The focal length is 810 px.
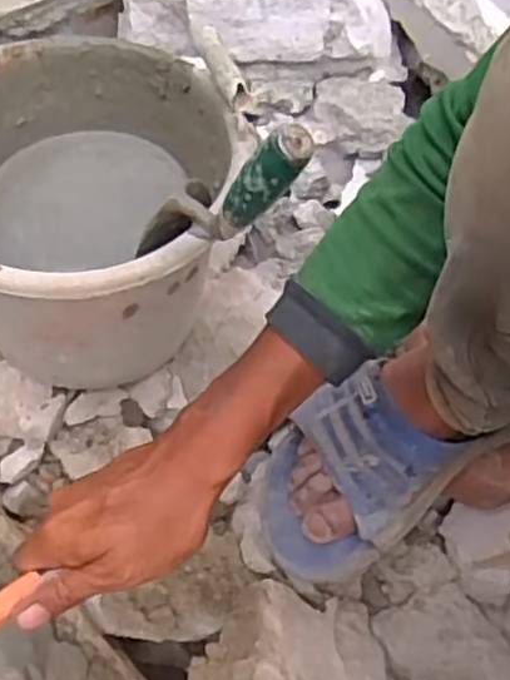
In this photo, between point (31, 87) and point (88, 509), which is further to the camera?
point (31, 87)

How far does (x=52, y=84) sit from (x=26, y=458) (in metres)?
0.317

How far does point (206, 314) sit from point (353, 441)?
7.92 inches

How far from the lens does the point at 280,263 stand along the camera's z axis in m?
0.839

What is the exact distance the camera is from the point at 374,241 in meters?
0.460

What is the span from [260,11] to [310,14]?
57 millimetres

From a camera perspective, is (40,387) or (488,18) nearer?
(40,387)

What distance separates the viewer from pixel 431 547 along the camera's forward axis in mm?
666

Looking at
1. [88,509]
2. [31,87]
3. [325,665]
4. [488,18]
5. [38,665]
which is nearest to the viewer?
[88,509]

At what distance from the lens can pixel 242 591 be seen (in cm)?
63.0

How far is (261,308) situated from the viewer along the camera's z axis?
744 millimetres

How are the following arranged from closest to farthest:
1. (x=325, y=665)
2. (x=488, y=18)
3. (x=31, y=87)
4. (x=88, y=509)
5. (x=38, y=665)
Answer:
(x=88, y=509) < (x=38, y=665) < (x=325, y=665) < (x=31, y=87) < (x=488, y=18)

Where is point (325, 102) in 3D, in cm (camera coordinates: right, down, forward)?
(7.9, -26.8, 89.4)

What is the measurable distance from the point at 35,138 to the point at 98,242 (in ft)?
0.348

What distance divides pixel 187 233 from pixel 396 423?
20.2 cm

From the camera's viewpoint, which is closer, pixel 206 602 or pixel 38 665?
pixel 38 665

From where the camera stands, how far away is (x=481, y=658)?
61.7cm

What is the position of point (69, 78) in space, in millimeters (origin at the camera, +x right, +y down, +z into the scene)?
(-159, -225, 683)

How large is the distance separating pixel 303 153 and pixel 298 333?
0.343 feet

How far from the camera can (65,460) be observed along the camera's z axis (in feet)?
2.262

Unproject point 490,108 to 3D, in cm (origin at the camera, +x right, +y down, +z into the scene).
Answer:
(7.4, -7.3, 25.0)

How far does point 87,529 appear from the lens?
457mm

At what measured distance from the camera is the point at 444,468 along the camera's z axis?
23.27 inches
